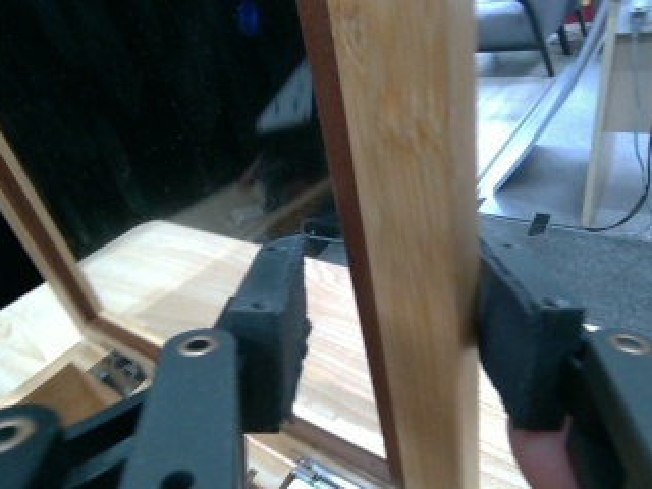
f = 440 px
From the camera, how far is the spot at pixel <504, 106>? 2.46 m
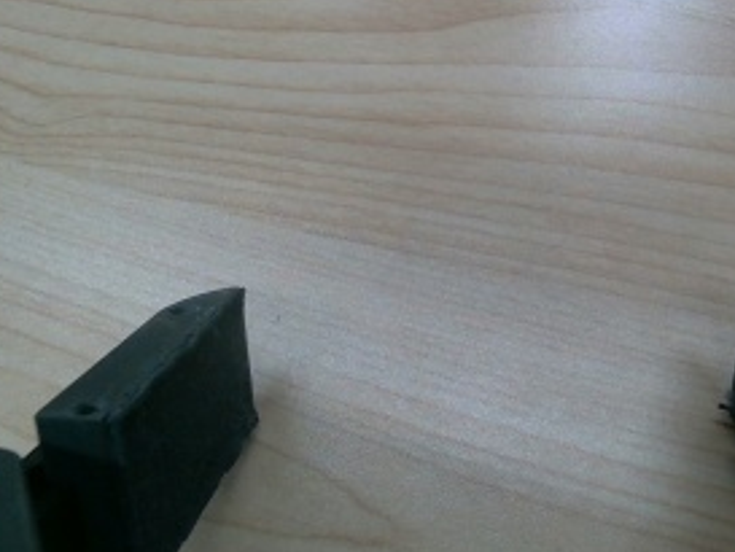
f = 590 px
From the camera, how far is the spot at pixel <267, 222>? 0.13 m
